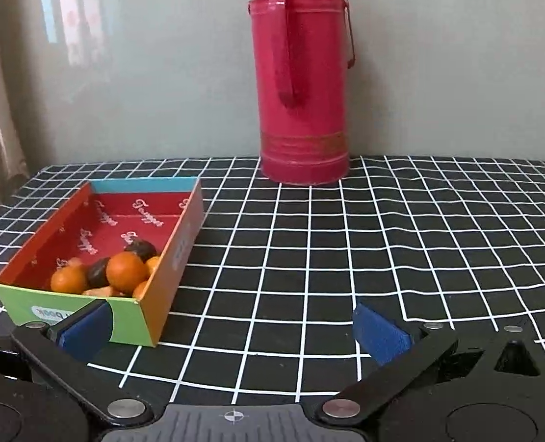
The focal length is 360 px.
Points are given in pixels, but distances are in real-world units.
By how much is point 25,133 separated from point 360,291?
80.1 centimetres

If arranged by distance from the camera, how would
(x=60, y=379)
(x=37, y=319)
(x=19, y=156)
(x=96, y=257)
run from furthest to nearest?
1. (x=19, y=156)
2. (x=96, y=257)
3. (x=37, y=319)
4. (x=60, y=379)

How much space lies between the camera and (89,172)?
0.647 meters

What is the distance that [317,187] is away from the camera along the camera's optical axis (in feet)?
1.811

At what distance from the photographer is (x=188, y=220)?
399mm

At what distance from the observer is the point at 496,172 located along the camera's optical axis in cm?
57.9

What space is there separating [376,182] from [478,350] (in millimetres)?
504

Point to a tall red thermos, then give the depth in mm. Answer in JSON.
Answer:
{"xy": [301, 72], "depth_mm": 470}

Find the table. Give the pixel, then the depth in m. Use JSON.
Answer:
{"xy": [431, 249], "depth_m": 0.399}

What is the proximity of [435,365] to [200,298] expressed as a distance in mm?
299

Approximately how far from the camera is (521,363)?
0.070 m

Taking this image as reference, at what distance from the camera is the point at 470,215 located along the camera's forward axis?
1.504ft

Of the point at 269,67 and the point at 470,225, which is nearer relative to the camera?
the point at 470,225

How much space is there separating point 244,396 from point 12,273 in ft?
0.842

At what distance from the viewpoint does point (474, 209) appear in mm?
473

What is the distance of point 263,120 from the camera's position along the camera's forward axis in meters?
0.553

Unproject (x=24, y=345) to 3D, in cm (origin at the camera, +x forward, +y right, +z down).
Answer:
(6.8, -5.7, 3.0)

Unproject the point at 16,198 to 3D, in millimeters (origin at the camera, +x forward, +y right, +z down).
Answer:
(571, -480, -42)

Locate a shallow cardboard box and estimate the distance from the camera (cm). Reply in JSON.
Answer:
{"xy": [171, 249], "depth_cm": 33.7}

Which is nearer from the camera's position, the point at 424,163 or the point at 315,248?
the point at 315,248
